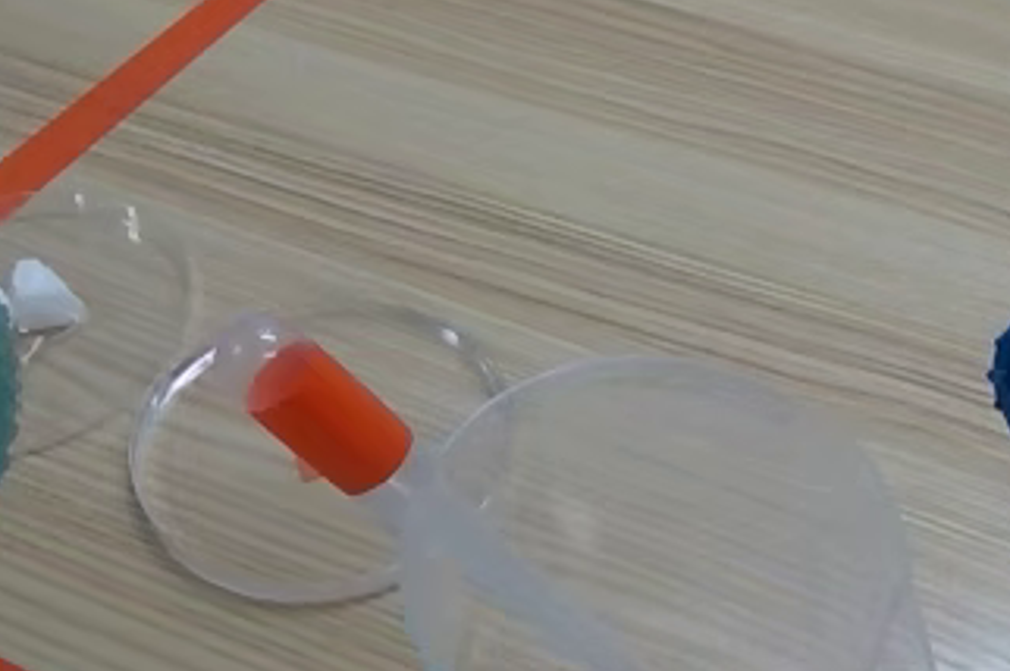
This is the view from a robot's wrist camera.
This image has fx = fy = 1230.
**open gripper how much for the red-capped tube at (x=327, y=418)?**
Roughly 0.5 inches

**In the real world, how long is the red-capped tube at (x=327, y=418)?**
Roughly 0.9 inches

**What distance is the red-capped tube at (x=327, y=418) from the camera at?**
Roughly 6.4 inches

